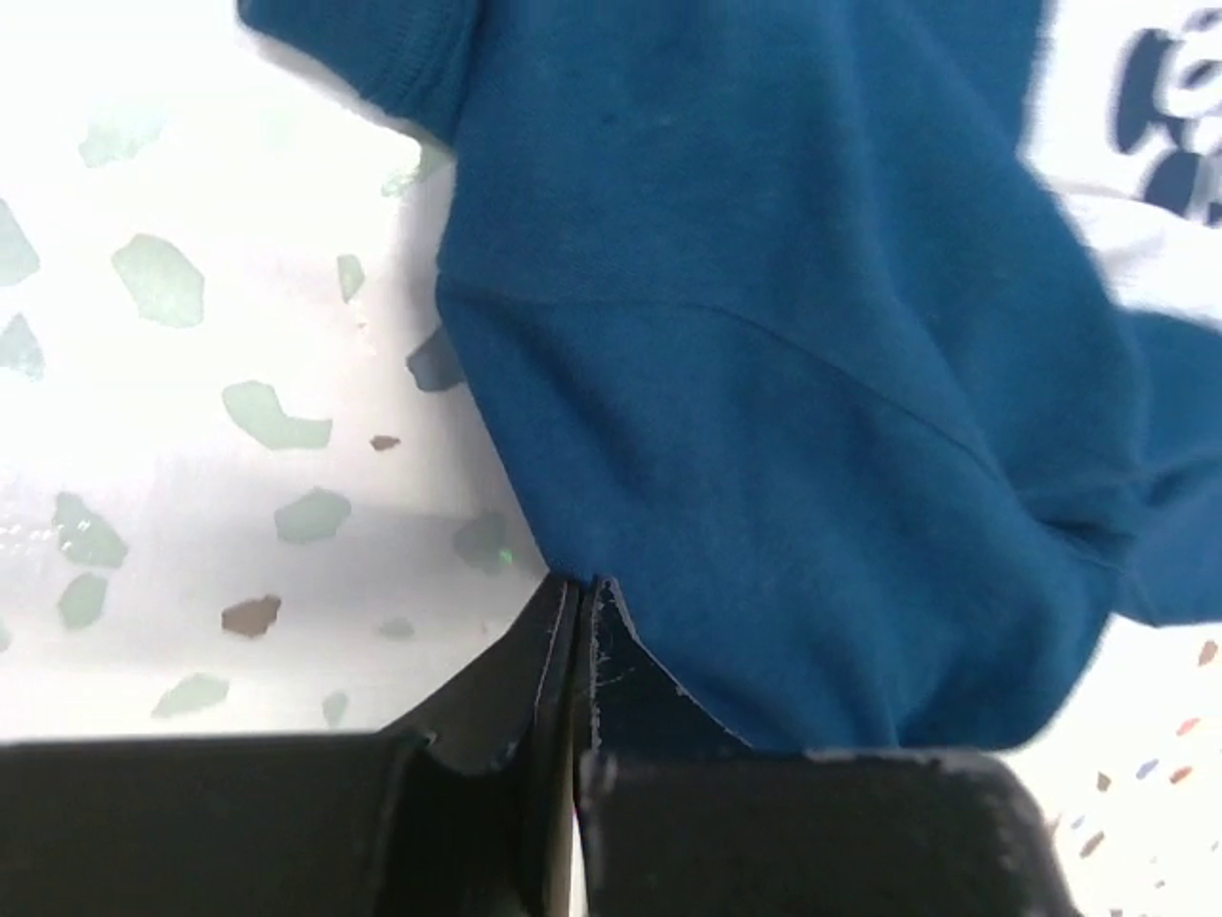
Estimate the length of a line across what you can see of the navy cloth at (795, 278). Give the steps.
Actual size ≈ 12.8 cm
Edge pixels: (499, 446), (1014, 155)
Size in the image = √((1014 - 499)² + (446 - 155)²) = 592 px
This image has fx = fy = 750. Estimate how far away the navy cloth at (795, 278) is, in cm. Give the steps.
Depth = focal length · actual size / size in the image = 750 · 12.8 / 592 = 16.2 cm
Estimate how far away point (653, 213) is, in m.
0.140
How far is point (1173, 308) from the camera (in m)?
0.199
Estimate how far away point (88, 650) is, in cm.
13.5
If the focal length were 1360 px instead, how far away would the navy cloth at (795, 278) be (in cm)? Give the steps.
Depth = focal length · actual size / size in the image = 1360 · 12.8 / 592 = 29.4 cm
